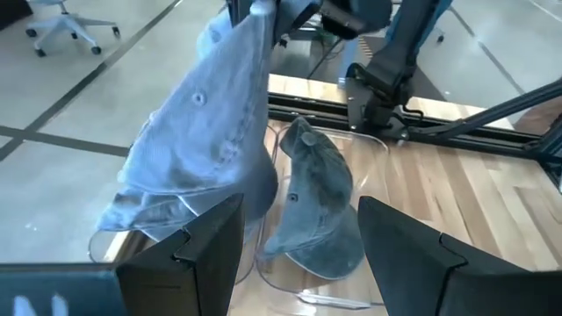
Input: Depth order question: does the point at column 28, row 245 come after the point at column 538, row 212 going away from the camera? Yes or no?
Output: Yes
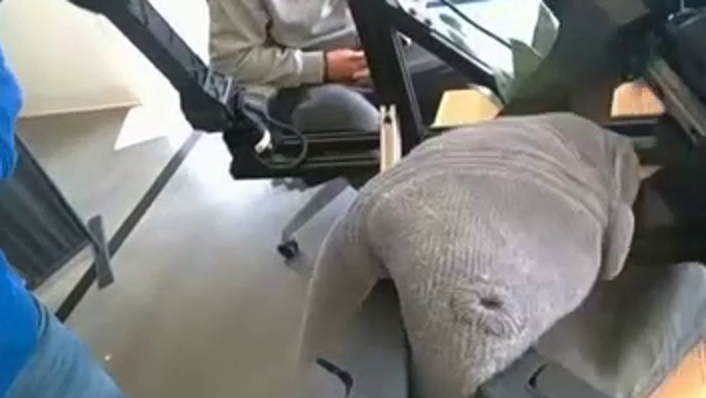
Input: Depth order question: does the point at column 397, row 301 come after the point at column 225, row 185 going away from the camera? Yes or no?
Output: No
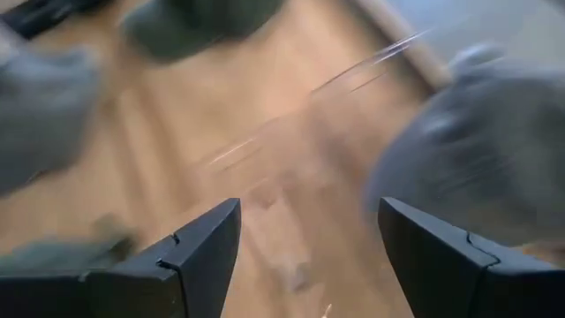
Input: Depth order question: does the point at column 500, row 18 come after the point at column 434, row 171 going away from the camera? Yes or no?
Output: Yes
